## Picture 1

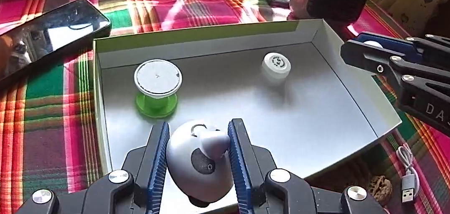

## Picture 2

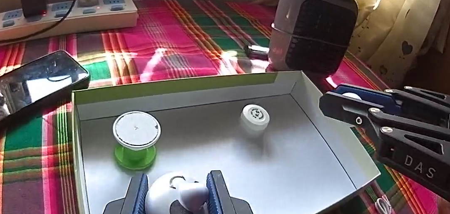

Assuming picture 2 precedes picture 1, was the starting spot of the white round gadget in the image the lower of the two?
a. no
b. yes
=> b.
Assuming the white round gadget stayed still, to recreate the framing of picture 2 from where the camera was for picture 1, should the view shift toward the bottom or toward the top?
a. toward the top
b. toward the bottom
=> a.
